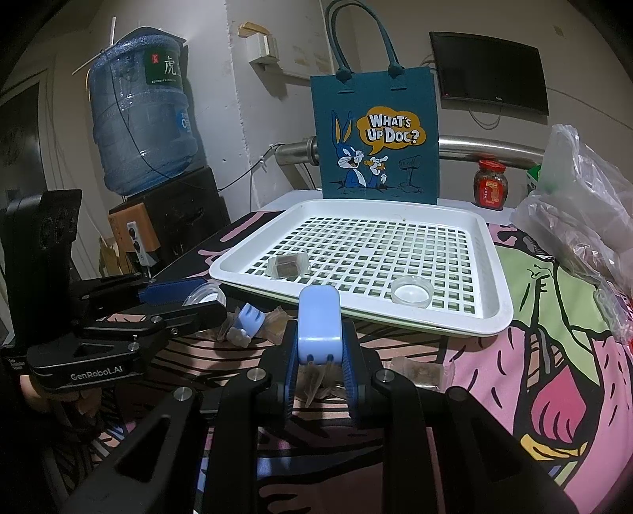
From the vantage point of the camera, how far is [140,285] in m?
0.16

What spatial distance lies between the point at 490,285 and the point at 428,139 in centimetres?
32.3

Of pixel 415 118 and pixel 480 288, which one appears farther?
pixel 415 118

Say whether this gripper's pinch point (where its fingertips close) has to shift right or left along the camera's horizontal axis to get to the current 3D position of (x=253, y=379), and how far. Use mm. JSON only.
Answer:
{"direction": "left", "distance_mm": 23}

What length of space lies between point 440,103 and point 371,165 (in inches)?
47.17

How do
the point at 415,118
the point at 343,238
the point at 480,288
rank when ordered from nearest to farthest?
the point at 480,288 < the point at 343,238 < the point at 415,118

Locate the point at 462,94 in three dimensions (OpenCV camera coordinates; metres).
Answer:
(0.847, -1.005, 0.975)

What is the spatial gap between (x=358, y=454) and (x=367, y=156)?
0.49 m

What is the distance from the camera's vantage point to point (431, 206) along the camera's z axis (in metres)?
0.34

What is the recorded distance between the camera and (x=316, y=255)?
308mm

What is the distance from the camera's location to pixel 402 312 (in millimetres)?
170

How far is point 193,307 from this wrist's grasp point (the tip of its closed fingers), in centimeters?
8.0

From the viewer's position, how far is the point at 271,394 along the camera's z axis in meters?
0.07

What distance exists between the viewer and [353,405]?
71 millimetres

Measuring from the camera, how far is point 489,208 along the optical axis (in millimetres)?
417

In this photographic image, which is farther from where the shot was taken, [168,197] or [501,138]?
[501,138]

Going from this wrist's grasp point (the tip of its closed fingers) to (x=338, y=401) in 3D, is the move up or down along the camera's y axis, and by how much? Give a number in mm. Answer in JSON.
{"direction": "down", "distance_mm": 59}

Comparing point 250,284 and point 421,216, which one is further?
point 421,216

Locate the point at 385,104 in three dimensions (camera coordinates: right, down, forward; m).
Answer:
(0.131, -0.317, 0.392)

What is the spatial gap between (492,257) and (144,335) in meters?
0.30

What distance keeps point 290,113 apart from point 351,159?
0.34m

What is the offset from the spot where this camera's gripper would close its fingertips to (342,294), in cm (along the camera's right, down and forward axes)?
(1.8, -1.3, 6.5)

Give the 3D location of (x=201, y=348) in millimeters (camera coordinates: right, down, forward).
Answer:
(-115, 81, 209)

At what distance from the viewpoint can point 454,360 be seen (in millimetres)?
160

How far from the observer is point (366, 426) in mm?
66

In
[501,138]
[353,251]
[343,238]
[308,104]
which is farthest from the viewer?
[501,138]

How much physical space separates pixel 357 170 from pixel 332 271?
0.30 m
